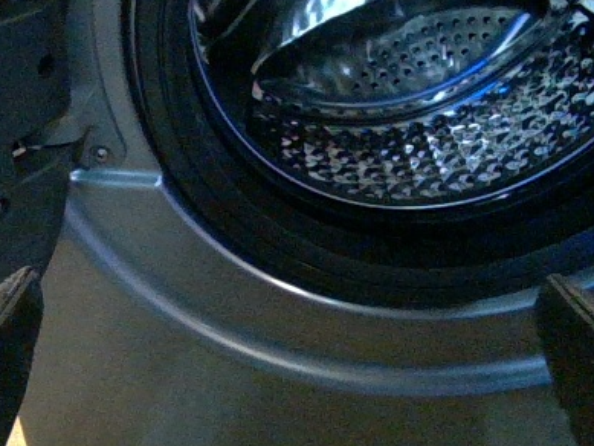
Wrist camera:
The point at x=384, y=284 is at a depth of 17 in.
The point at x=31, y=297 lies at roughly 4 in from the camera.
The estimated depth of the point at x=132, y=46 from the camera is 13 in.
